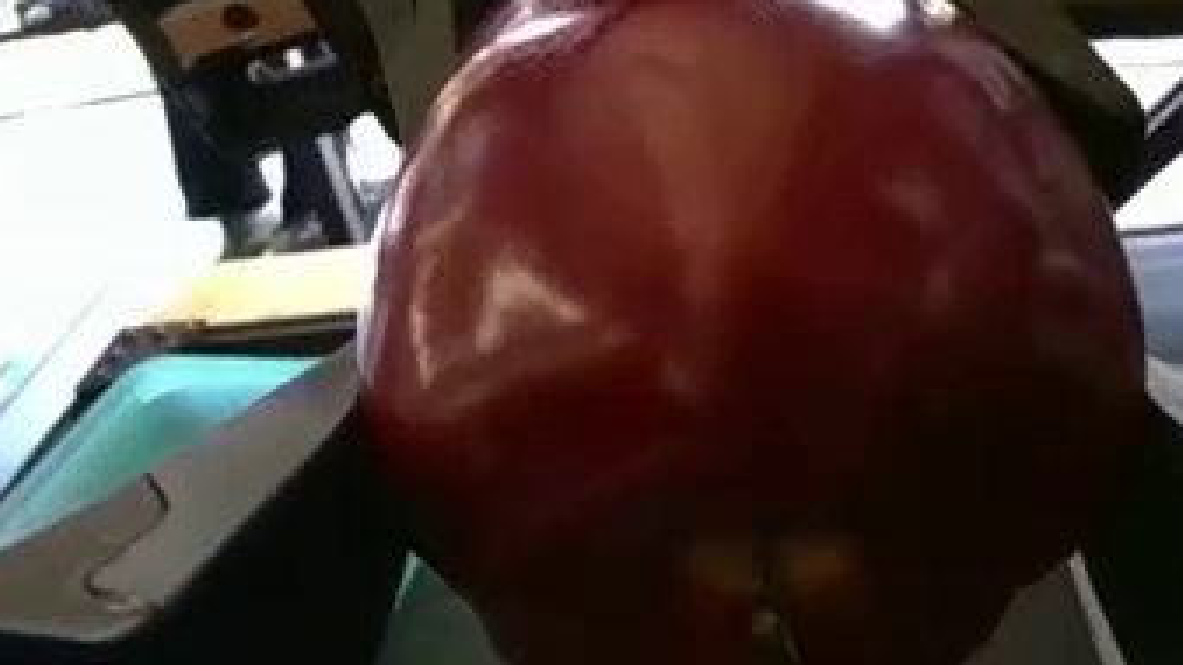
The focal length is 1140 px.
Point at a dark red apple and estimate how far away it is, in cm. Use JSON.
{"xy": [754, 351], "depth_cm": 7.5}
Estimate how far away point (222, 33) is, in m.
0.19
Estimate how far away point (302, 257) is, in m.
0.82
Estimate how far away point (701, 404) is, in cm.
7.5
